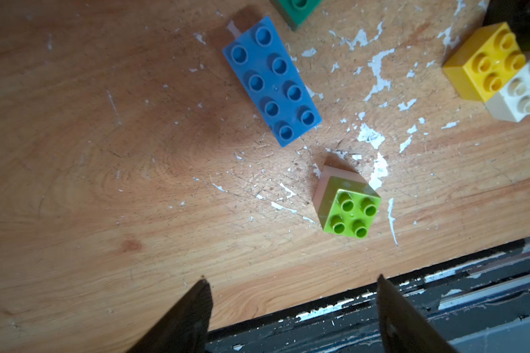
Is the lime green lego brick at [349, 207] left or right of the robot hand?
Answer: Right, as far as I can tell.
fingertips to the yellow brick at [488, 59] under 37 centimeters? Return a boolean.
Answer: true
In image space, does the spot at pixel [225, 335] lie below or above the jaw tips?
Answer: In the picture, the spot at pixel [225, 335] is below the jaw tips.
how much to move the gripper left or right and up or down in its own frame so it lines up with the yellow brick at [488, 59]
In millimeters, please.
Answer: You'd move 125 millimeters right and 85 millimeters up.
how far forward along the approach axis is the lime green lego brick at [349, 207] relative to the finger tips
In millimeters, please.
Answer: Roughly 49 millimeters.
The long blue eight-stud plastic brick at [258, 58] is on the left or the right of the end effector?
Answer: Left, no doubt.
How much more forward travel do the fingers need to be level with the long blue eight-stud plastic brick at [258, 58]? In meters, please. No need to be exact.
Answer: About 0.07 meters.
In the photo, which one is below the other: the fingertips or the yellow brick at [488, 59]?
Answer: In the photo, the fingertips are below the yellow brick at [488, 59].
